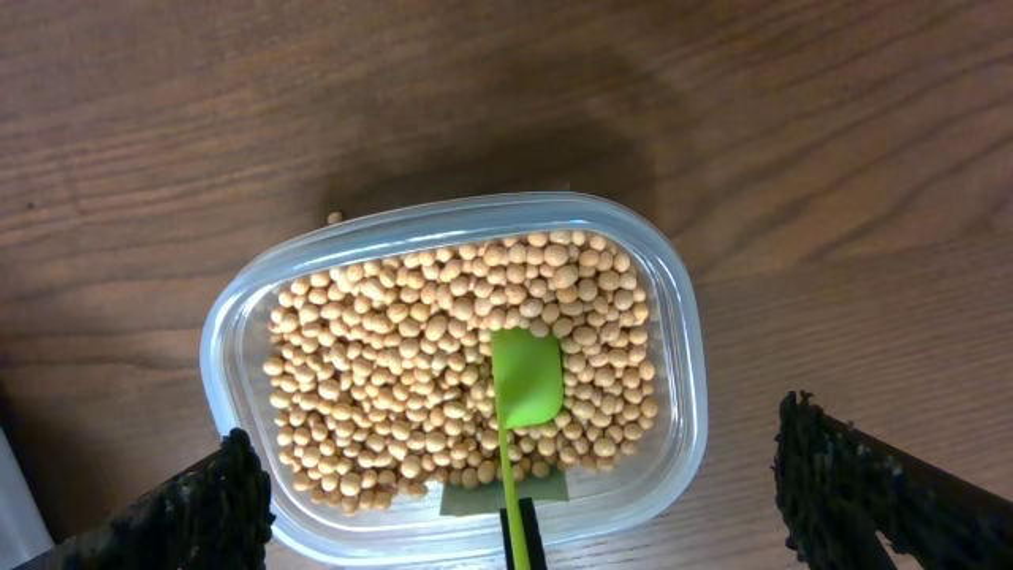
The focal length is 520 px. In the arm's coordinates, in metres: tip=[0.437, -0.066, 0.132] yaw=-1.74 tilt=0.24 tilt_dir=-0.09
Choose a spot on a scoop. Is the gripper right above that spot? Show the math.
Scoop: at (526, 355)
Spot straight below the gripper: (507, 336)
Gap right in the image ≈ 0.006 m
Gap up in the image ≈ -0.006 m
Image right, in the arm's axes = (cos(yaw), sin(yaw)) = (cos(-1.74), sin(-1.74)) = (-0.168, -0.986)
Image up, in the arm's axes = (-sin(yaw), cos(yaw)) = (0.986, -0.168)
Move = gap right × image right + gap up × image up = 0.006 × (-0.168, -0.986) + (-0.006) × (0.986, -0.168) = (-0.007, -0.005) m
Goal = tip + move = (0.437, -0.066) + (-0.007, -0.005) = (0.430, -0.071) m
Distance to move = √((-0.007)² + (-0.005)²) = 0.009 m
Lined up (within 0.02 m)? 0.009 < 0.02, so yes
